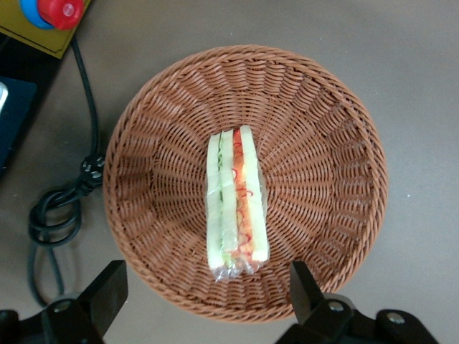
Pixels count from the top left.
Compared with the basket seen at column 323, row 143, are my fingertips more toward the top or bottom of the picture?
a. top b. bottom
b

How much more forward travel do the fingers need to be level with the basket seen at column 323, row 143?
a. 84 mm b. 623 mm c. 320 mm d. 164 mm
d

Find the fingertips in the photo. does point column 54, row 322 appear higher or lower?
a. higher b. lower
b

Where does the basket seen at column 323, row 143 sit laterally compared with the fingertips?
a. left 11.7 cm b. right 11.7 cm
b

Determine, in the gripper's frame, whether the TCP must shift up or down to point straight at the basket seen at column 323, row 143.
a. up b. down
a

